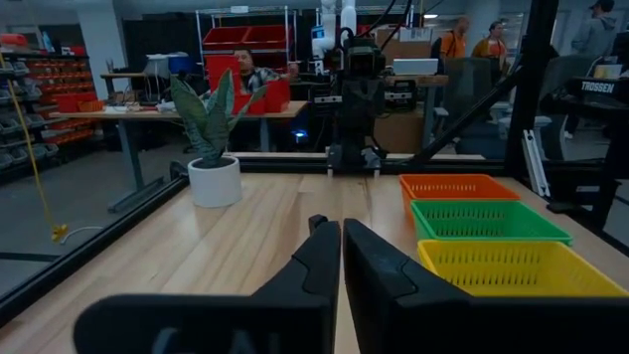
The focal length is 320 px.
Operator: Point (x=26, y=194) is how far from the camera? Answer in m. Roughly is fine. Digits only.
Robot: 2.8
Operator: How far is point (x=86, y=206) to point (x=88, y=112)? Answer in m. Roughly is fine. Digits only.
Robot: 0.7
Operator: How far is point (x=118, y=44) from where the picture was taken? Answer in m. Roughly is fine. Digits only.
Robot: 3.8
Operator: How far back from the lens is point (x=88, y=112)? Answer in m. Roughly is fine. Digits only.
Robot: 2.2
